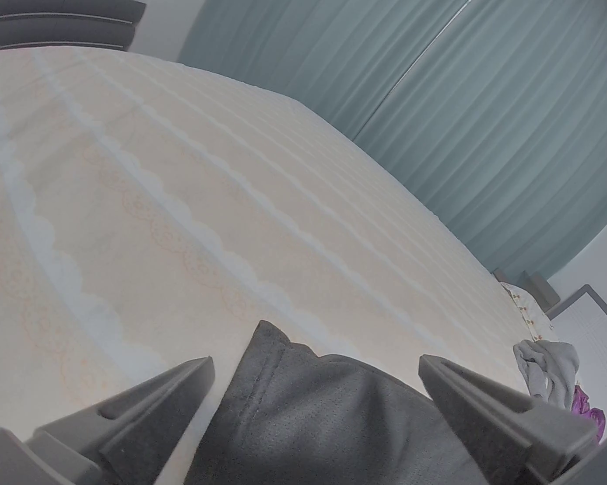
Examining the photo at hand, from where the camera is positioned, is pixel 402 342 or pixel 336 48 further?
pixel 336 48

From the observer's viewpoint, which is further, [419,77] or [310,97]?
[310,97]

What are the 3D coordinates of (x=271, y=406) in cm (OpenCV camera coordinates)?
(-1.4, 6.7, 8.0)

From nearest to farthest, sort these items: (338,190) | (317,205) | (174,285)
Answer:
1. (174,285)
2. (317,205)
3. (338,190)

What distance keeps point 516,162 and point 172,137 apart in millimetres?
1609

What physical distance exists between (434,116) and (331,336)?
4.628 ft

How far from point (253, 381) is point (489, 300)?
695 mm

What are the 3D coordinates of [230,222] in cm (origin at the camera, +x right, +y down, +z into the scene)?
(-5.2, -1.5, 15.7)

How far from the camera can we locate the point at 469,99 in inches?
37.39

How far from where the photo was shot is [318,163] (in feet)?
1.254

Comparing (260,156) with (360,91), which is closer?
(260,156)

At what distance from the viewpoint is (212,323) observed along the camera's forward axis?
0.331 ft

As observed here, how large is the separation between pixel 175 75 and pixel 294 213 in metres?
0.397

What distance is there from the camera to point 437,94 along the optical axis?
1.010 meters

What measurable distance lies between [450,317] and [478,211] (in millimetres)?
1297

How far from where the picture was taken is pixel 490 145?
3.270 feet

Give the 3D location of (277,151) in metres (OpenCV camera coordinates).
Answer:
(-0.038, -0.130, 0.312)

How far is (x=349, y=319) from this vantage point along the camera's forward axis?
0.505ft

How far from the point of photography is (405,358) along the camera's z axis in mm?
154

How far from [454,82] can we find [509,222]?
0.907m

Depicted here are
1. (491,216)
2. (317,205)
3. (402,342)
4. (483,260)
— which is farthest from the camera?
(483,260)

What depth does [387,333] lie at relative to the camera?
0.165m

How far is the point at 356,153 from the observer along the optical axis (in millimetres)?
796
